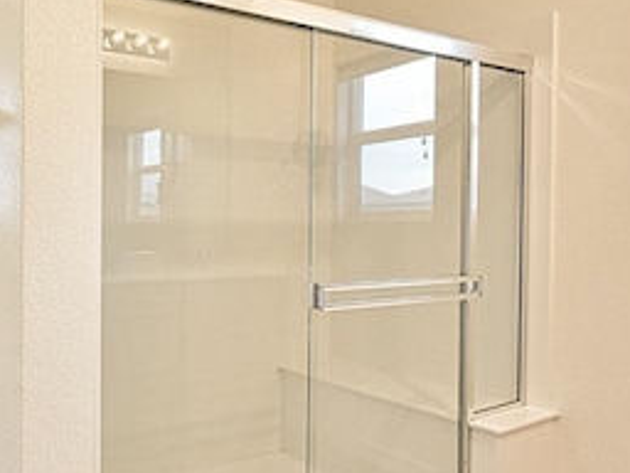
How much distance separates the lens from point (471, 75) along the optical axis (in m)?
2.50

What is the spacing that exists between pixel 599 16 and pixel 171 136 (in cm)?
153

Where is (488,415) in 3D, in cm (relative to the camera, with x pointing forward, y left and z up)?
(249, -58, -65)

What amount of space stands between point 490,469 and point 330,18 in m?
1.60

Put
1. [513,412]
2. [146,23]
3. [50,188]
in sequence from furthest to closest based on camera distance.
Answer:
1. [513,412]
2. [146,23]
3. [50,188]

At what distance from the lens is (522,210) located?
261 cm

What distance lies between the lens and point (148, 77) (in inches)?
80.7

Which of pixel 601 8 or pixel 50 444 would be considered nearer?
pixel 50 444

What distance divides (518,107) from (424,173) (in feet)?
1.38

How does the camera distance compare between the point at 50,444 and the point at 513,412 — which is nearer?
the point at 50,444

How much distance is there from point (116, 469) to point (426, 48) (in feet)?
6.24

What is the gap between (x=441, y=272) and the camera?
2.50 meters

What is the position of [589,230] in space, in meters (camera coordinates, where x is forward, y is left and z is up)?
(2.48, -0.89, 0.02)

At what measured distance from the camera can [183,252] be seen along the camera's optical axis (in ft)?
7.75

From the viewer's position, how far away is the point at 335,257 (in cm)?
231

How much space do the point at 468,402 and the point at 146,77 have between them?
1658 mm

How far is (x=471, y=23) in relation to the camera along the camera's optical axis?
279 cm

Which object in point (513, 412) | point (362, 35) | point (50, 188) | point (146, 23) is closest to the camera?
point (50, 188)

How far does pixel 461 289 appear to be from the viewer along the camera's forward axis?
2479mm

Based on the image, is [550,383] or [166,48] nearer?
[166,48]

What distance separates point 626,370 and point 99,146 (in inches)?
76.9

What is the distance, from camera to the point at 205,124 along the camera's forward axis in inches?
92.1

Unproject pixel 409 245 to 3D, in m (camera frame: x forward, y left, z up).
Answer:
(2.52, -0.31, -0.03)
